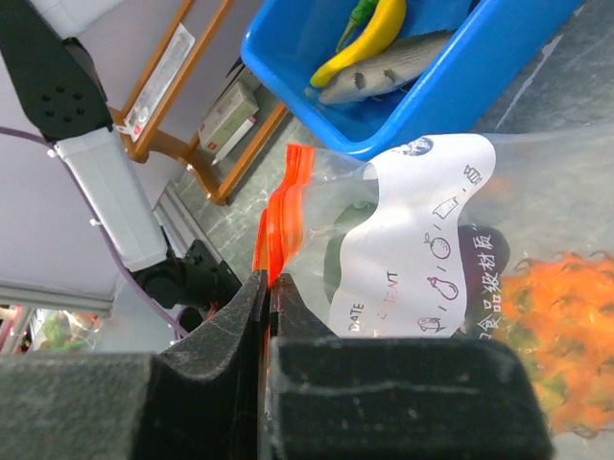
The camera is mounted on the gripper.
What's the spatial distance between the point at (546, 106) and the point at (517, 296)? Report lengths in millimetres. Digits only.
226

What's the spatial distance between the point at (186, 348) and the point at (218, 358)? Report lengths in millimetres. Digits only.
10

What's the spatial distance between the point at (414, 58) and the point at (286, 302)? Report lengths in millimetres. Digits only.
426

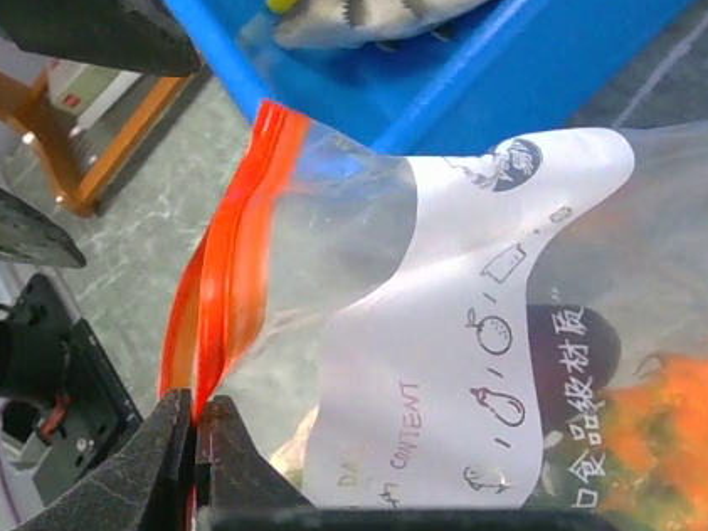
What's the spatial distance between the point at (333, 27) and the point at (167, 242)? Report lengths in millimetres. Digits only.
212

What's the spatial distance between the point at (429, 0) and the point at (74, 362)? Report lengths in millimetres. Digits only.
376

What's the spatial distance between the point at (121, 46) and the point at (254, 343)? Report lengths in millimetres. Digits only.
103

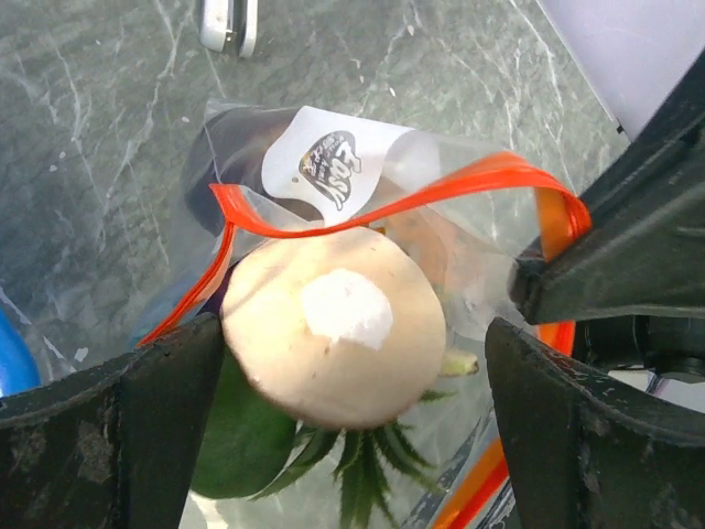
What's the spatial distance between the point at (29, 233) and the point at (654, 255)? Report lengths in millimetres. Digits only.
336

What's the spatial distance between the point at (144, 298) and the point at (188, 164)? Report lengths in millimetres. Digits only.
98

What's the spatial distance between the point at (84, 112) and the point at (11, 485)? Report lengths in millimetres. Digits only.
325

